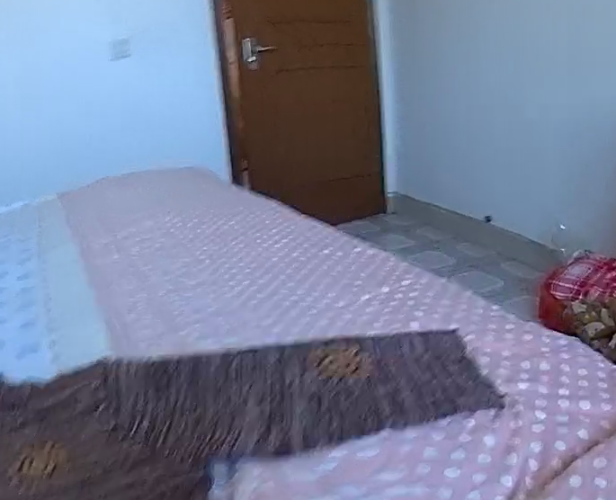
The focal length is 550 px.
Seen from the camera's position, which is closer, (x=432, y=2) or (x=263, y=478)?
(x=263, y=478)

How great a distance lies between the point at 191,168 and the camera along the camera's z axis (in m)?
1.534

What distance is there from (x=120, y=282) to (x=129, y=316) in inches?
4.73

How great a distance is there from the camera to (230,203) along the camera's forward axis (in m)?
1.080

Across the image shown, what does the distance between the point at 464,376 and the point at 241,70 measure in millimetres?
2333

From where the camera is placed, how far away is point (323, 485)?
0.344 m

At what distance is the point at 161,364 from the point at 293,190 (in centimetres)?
236.4

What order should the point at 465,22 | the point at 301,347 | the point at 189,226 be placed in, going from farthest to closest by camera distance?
the point at 465,22 > the point at 189,226 > the point at 301,347

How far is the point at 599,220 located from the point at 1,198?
244.6cm

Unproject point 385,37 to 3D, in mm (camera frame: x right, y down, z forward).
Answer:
(421, -1178, 2854)

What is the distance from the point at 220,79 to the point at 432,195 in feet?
3.969

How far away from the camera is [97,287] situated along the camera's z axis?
2.395 ft

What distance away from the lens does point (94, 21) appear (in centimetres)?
219.8

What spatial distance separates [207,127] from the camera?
101.18 inches

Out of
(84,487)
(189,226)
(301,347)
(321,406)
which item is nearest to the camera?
(84,487)

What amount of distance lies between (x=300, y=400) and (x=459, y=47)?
2.386 meters

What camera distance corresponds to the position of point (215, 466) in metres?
0.364

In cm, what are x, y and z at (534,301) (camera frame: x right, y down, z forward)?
(83.2, 15.5, 192.1)

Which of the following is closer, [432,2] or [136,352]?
[136,352]

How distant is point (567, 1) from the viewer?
184.0 centimetres

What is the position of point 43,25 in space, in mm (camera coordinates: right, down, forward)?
(-1092, -1047, 2087)

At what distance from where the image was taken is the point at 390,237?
8.739 feet

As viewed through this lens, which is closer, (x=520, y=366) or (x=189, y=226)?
(x=520, y=366)
